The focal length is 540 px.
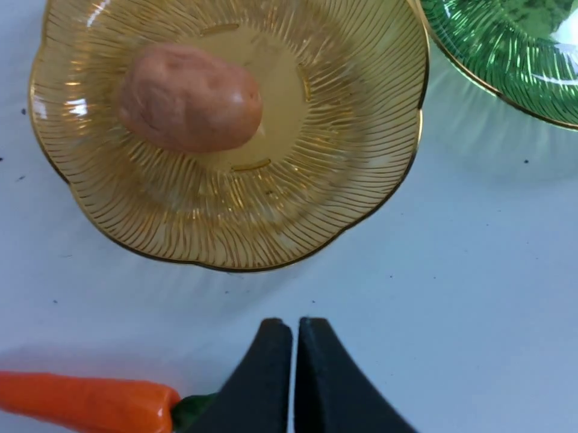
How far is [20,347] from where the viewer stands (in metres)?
0.353

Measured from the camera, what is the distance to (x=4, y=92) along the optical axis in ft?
1.231

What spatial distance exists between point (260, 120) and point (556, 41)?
0.704 ft

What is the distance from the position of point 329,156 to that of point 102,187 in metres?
0.148

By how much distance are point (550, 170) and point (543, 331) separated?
10.8 centimetres

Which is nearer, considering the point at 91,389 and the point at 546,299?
the point at 91,389

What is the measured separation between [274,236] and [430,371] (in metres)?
0.134

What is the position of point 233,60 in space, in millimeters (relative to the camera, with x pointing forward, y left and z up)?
(375, 38, 108)

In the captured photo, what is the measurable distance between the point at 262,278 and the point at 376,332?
0.269 feet

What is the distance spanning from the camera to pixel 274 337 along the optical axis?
4.12 inches

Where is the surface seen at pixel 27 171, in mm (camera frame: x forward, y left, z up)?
(368, 177, 31)

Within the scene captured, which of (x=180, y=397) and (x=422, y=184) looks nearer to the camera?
(x=180, y=397)

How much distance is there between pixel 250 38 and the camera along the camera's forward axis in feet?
1.236

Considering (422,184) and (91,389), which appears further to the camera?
(422,184)

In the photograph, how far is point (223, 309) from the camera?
0.356 metres

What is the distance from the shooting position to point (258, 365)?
93mm

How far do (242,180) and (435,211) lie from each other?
131mm

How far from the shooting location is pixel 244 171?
365 millimetres

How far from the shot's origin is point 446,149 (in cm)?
37.4

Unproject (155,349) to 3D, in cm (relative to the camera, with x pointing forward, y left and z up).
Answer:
(35.3, 8.7, -8.7)

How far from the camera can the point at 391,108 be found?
352mm
